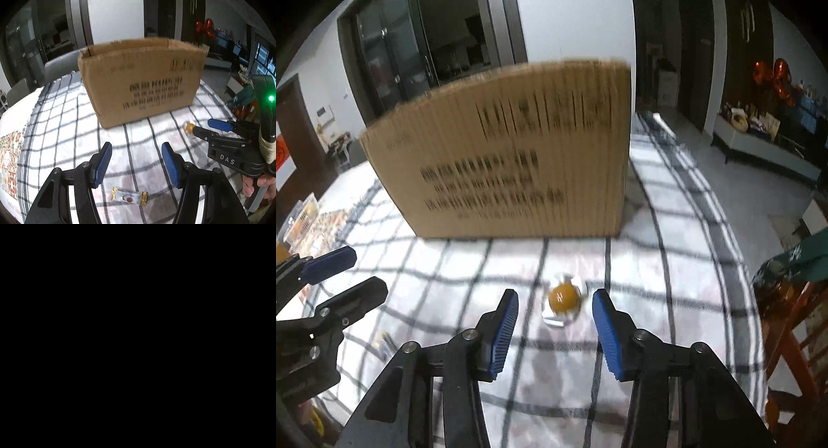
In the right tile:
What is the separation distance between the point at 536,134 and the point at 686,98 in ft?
10.659

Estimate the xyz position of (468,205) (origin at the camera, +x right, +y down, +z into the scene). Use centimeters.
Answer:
(-7.7, -2.9, 17.9)

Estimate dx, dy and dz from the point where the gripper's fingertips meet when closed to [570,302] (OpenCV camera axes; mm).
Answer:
(10, 14, 29)

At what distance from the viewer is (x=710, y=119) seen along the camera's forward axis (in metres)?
1.622

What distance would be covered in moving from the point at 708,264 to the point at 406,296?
0.320 metres

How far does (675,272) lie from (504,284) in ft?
0.520

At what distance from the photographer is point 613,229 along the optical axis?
19.0 centimetres

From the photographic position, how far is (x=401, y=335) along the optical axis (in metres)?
0.159

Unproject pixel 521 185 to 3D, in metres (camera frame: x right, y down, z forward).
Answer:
(-0.026, -0.040, 0.158)

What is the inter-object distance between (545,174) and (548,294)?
98mm

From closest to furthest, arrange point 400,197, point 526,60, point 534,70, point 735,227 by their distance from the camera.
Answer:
1. point 534,70
2. point 400,197
3. point 526,60
4. point 735,227

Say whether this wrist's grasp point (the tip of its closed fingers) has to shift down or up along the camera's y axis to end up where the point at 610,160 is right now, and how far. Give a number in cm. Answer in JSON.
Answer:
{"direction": "up", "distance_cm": 8.9}

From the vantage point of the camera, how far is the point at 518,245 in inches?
8.40

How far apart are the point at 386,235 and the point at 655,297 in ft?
1.203

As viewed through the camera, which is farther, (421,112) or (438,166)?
(438,166)

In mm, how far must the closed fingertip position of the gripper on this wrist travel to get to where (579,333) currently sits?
48

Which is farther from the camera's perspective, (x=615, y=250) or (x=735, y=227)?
(x=735, y=227)

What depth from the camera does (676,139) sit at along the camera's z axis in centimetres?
31.8

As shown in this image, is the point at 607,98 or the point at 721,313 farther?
the point at 721,313

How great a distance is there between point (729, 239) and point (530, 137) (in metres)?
0.226

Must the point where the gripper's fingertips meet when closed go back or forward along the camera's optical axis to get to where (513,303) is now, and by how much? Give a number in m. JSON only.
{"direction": "back", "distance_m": 0.019}

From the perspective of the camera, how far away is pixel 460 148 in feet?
0.437

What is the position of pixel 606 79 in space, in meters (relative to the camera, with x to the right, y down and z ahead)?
(0.029, -0.088, 0.092)

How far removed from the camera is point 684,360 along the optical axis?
63mm

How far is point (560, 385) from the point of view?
0.128 m

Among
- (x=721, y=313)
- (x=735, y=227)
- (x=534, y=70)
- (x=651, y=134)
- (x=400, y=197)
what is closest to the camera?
(x=534, y=70)

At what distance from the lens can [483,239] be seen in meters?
0.225
